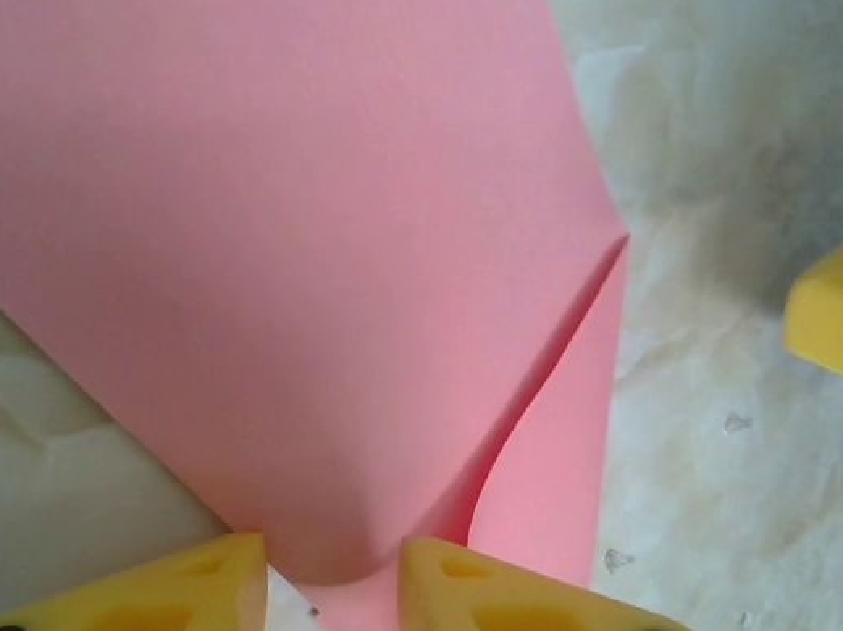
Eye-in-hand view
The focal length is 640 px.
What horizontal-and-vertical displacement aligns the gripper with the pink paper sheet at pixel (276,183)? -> 8 mm to the left, then 52 mm up
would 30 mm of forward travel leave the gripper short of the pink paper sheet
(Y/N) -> N
